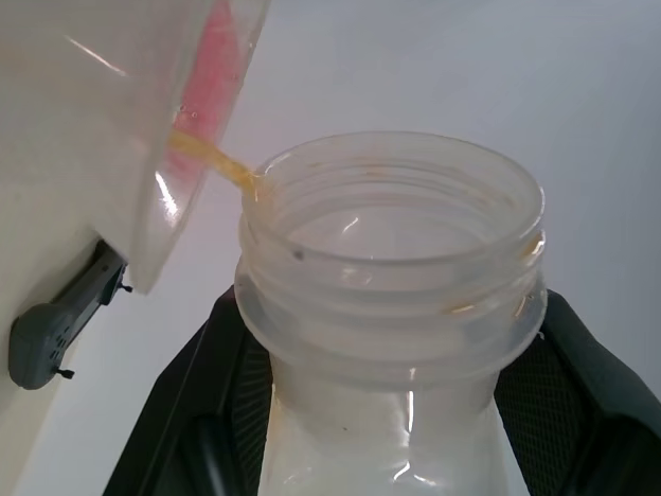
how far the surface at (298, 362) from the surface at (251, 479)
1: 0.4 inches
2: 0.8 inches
2
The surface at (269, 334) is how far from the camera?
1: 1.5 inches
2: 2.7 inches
2
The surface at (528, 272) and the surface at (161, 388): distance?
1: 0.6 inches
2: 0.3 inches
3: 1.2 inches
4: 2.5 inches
4
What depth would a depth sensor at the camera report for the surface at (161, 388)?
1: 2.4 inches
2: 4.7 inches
1
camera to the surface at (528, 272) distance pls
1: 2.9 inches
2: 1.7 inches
1
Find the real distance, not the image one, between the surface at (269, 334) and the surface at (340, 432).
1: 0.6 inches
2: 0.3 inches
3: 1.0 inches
3
